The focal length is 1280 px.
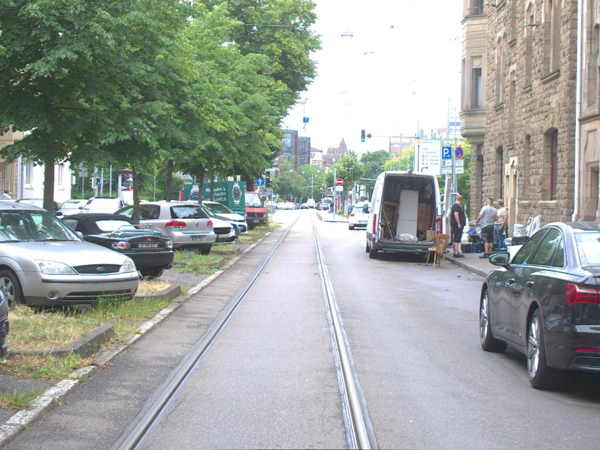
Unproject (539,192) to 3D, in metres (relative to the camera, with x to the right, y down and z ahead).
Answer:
(7.29, -1.00, 39.11)

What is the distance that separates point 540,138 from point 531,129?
80 cm

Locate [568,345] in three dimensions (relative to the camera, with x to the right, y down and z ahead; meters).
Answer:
(2.12, 0.94, 10.16)

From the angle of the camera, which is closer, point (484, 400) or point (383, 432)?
point (383, 432)

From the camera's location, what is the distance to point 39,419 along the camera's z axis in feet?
28.4

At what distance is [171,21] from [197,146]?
30.7ft

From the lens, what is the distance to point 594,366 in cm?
1001

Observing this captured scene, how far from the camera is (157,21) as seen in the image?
64.9 ft

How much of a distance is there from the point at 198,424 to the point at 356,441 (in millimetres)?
1189

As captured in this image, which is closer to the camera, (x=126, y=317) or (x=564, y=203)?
(x=126, y=317)

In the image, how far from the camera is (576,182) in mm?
32648

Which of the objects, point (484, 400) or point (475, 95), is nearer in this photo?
point (484, 400)

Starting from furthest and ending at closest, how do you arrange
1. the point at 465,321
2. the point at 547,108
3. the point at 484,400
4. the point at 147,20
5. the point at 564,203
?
the point at 547,108 > the point at 564,203 > the point at 147,20 > the point at 465,321 > the point at 484,400

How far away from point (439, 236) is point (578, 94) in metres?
6.46

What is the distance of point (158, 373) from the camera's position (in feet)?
37.9

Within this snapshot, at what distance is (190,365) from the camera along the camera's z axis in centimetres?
1224

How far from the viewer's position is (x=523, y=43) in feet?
136

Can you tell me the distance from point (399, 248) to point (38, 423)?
91.8 ft

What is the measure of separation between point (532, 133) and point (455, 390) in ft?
98.2

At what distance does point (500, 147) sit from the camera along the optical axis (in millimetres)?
48263

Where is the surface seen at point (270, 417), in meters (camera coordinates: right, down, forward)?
(-0.21, 1.37, 9.16)

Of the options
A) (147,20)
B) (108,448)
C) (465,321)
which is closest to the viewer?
(108,448)

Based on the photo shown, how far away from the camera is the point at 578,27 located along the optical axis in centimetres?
3289
